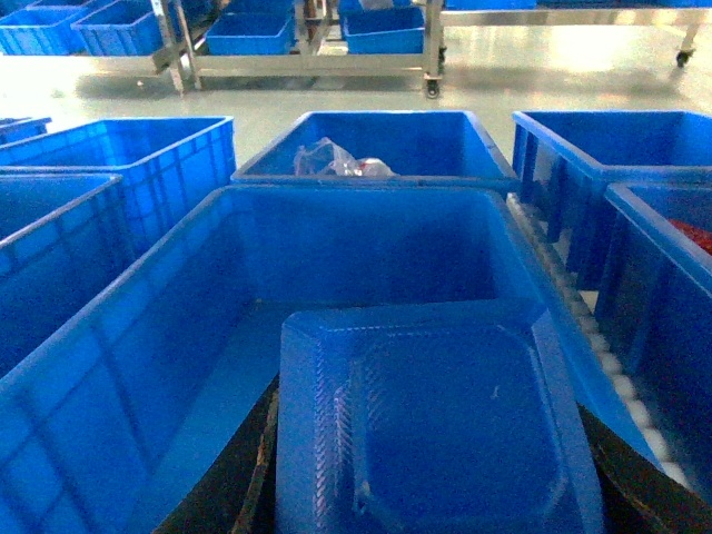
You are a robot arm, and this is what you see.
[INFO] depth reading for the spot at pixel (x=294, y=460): 6 centimeters
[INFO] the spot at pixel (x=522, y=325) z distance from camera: 7 centimeters
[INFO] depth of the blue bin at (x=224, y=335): 51 centimeters
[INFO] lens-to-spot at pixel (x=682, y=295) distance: 38 centimeters
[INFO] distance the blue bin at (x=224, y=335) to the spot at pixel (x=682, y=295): 45 centimeters
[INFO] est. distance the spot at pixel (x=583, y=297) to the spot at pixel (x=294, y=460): 62 centimeters
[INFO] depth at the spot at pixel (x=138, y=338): 34 centimeters
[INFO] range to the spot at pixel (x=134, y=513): 33 centimeters
